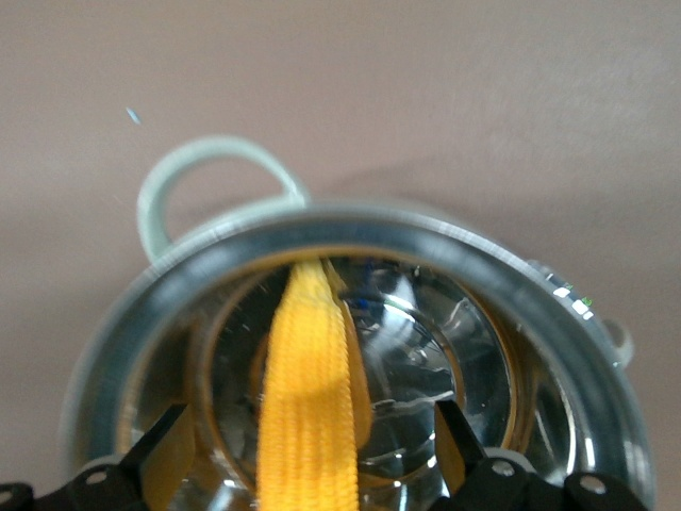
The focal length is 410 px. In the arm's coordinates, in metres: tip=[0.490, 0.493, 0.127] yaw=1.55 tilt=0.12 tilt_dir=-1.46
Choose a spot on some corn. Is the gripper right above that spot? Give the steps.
Corn: at (309, 425)
Going straight down, the gripper lands at: (321, 392)
Offset right in the image: about -0.005 m
Offset up in the image: about -0.013 m
Image right, in the arm's axes = (cos(yaw), sin(yaw)) = (cos(1.55), sin(1.55)) = (0.021, 1.000)
Image up, in the arm's axes = (-sin(yaw), cos(yaw)) = (-1.000, 0.021)
Move = offset right * image right + offset up * image up = -0.005 * (0.021, 1.000) + (-0.013) * (-1.000, 0.021) = (0.013, -0.005) m
Target = tip + move = (0.490, 0.493) + (0.013, -0.005) = (0.503, 0.488) m
Distance to move = sqrt(0.013^2 + (-0.005)^2) = 0.014 m
Lined up (within 0.02 m)? 0.014 < 0.02, so yes
